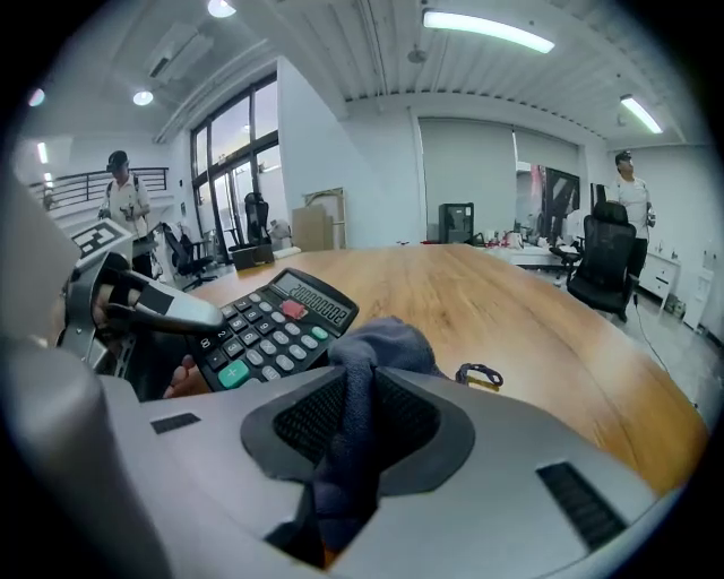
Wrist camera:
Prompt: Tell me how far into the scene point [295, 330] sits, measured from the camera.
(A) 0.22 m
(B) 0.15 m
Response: B

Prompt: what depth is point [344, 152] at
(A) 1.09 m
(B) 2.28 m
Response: B

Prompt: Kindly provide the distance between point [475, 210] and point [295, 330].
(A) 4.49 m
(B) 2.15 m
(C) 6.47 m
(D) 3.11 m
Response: D

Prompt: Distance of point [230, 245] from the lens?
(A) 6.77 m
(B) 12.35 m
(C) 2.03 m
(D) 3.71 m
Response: D

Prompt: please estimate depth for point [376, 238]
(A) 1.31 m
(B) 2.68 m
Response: B

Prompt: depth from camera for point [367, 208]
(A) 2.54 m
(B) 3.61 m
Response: A

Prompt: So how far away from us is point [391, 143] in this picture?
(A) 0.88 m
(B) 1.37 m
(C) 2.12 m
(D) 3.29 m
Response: C

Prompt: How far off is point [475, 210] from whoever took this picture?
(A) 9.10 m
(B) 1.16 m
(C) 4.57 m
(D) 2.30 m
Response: D

